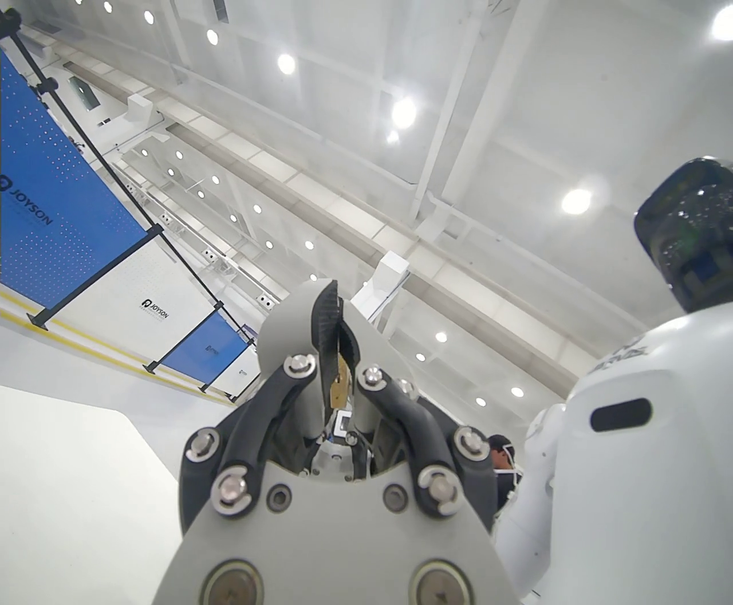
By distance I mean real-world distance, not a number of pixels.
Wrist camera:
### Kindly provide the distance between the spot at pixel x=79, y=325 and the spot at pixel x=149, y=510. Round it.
2.6 metres

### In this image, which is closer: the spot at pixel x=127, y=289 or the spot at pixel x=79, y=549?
The spot at pixel x=79, y=549

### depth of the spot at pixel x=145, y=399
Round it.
2.4 metres

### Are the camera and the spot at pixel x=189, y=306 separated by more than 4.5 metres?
No

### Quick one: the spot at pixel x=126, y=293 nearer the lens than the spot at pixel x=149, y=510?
No

